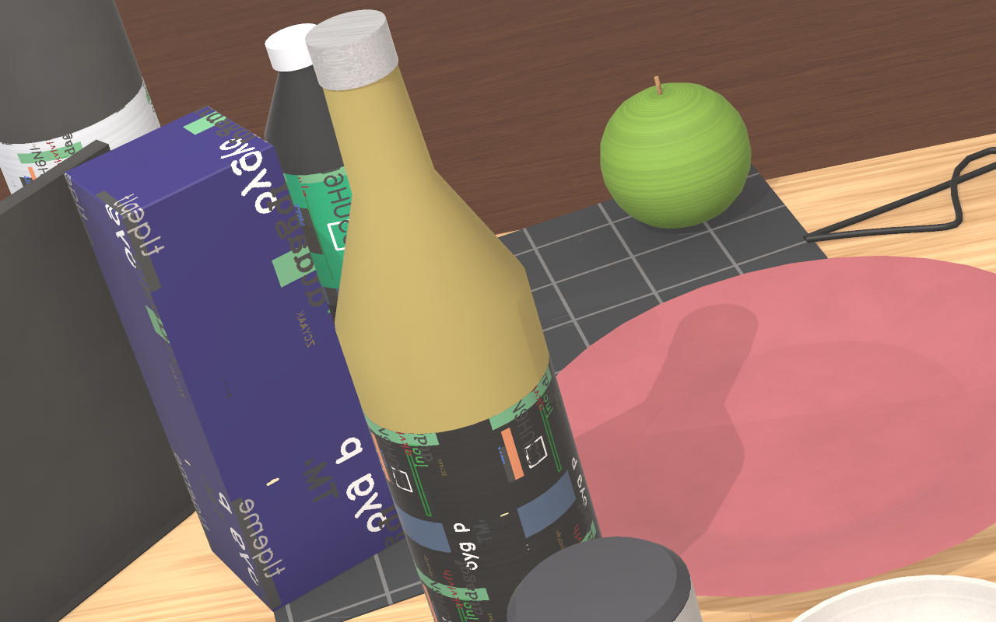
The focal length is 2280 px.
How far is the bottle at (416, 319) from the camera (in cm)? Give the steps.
Real span: about 7.4 cm
Edges: (341, 345), (528, 282)
Span in the image = sqrt((528 - 341)^2 + (345 - 282)^2) = 197 px
Distance = focal length * real span / span in the image = 2280 * 7.4 / 197 = 85.6 cm
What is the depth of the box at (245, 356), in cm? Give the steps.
Real span: about 22.2 cm
Edges: (156, 129), (332, 578)
Span in the image = sqrt((332 - 156)^2 + (578 - 129)^2) = 482 px
Distance = focal length * real span / span in the image = 2280 * 22.2 / 482 = 105.0 cm
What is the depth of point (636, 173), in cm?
122.0
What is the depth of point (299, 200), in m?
1.220
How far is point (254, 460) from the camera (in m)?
1.014
